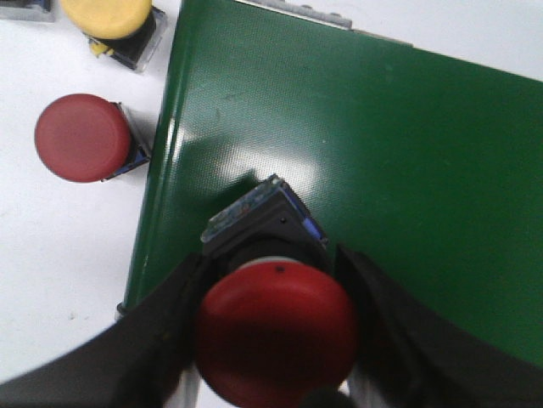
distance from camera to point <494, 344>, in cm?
21.9 centimetres
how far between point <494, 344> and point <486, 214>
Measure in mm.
69 millimetres
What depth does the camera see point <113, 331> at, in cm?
7.8 centimetres
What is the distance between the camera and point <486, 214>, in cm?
21.4 centimetres
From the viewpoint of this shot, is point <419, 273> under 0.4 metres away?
yes
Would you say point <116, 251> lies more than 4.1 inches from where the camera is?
yes
